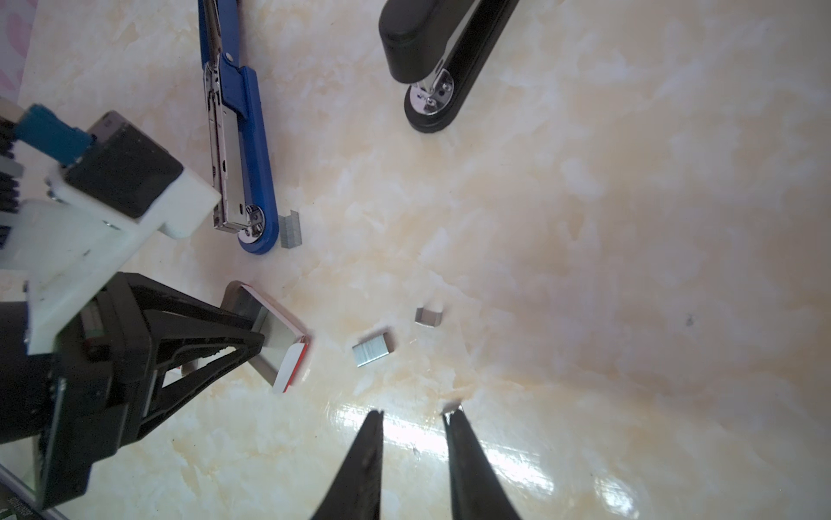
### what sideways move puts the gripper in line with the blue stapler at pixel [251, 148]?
127 millimetres to the left.

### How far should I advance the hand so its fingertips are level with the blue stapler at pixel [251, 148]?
Roughly 187 millimetres ahead of the tips.

